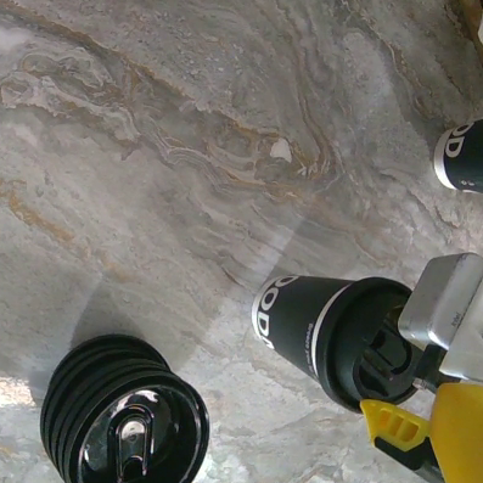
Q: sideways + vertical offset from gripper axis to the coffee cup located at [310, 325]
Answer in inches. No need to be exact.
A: 3 in right; 5 in down.
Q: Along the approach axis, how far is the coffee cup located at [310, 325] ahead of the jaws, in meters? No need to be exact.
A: 0.19 m.
